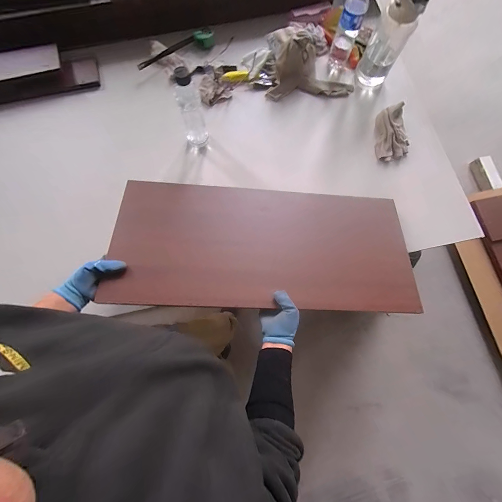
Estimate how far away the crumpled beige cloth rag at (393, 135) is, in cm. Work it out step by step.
Endpoints: (388, 106), (395, 161)
Real size ≈ 17.9 cm
Apparent size = √((395 - 388)² + (161 - 106)²) = 55 px
Focal length ≈ 230 px
Distance from the camera = focal length · real size / apparent size = 230 · 17.9 / 55 = 74.9 cm
